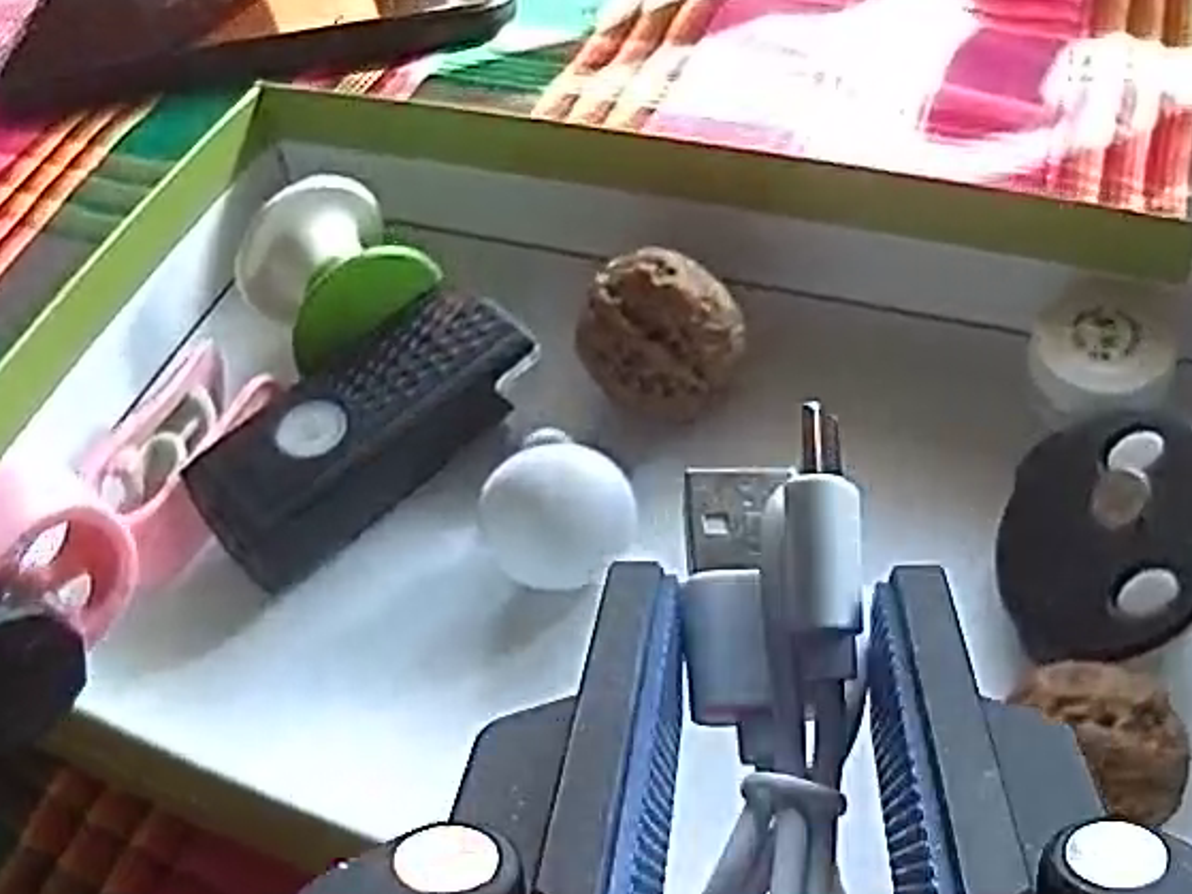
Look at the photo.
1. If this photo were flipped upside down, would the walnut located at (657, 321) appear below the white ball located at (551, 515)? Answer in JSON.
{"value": "yes"}
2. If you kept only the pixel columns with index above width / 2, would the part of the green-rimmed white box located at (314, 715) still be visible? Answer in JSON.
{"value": "no"}
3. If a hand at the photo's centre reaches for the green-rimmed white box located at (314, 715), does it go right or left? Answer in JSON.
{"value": "left"}
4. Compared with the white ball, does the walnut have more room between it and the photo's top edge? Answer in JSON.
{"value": "no"}
